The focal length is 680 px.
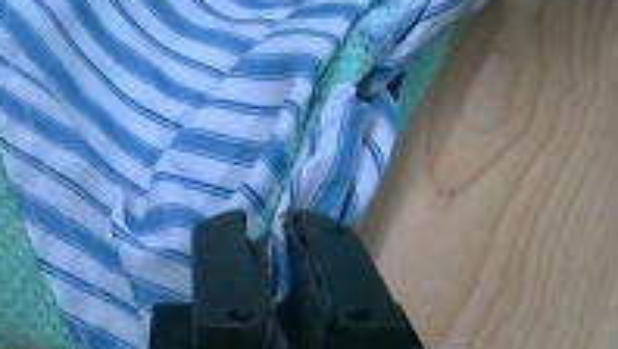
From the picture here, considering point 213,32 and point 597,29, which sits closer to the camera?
point 213,32

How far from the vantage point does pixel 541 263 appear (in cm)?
14.3

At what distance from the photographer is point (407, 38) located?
13.3cm

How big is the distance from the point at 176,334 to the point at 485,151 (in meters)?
0.095

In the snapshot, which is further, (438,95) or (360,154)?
(438,95)

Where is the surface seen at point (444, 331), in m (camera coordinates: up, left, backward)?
(-0.030, -0.025, -0.133)

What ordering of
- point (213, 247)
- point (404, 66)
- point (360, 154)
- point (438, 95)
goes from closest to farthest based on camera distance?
1. point (213, 247)
2. point (360, 154)
3. point (404, 66)
4. point (438, 95)

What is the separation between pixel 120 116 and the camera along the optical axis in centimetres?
12.5

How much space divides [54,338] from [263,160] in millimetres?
45

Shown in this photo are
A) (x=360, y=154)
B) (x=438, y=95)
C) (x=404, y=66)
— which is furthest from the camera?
(x=438, y=95)

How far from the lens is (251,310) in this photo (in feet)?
0.253

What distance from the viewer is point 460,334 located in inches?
5.23

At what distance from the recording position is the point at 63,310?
0.328 feet

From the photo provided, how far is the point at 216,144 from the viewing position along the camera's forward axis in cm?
11.6

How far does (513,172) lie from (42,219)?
100 mm

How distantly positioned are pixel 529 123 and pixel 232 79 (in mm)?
72

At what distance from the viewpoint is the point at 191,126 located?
0.122 meters

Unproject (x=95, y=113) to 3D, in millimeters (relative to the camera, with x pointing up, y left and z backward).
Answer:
(11, 40, -123)

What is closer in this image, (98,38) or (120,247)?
(120,247)

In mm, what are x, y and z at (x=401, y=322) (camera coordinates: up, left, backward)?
(-17, -10, -77)

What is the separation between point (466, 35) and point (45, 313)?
0.121m

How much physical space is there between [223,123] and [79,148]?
25 mm

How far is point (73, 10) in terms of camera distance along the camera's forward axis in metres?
0.131
